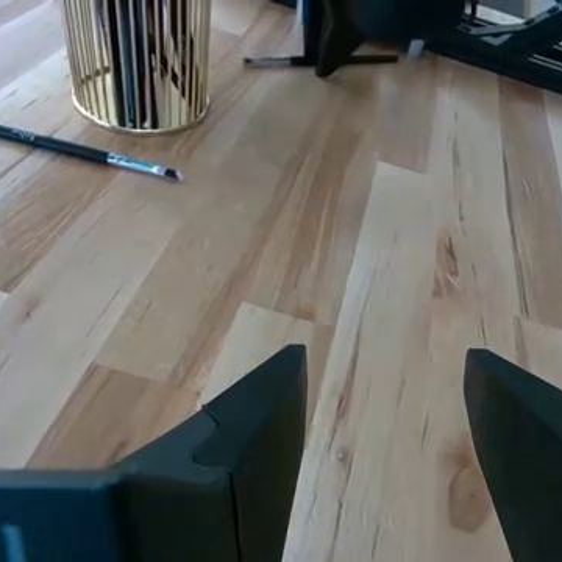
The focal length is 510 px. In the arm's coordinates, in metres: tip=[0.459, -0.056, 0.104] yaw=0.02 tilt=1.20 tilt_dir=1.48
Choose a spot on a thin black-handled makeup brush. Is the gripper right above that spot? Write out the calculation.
Thin black-handled makeup brush: pixel (25, 138)
Where the gripper would land: (311, 539)
Error right in the picture ~ -0.168 m
Error up in the picture ~ 0.181 m
Picture right, in the arm's axes = (cos(yaw), sin(yaw)) = (cos(0.02), sin(0.02)) = (1.000, 0.020)
Picture up, in the arm's axes = (-sin(yaw), cos(yaw)) = (-0.020, 1.000)
Move = error right * picture right + error up * picture up = -0.168 * (1.000, 0.020) + 0.181 * (-0.020, 1.000) = (-0.172, 0.178) m
Goal = tip + move = (0.459, -0.056) + (-0.172, 0.178) = (0.287, 0.122) m
Length of the move = sqrt((-0.172)**2 + 0.178**2) = 0.248 m
Lined up (within 0.02 m)? 0.248 >= 0.02, so no
